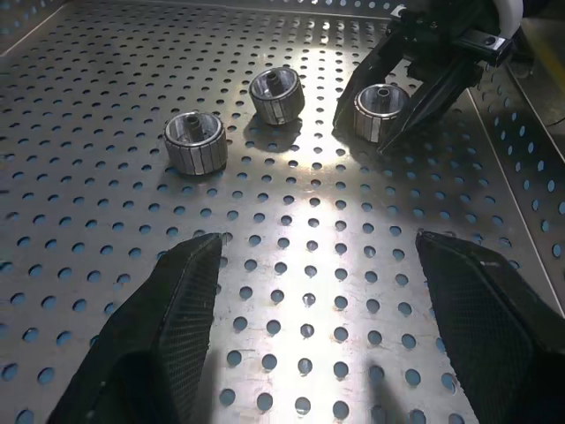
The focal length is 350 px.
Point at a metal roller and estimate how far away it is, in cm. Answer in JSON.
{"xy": [195, 134], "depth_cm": 19.8}
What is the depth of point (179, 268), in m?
0.08
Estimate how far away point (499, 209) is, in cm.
19.8
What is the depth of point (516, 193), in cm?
20.3
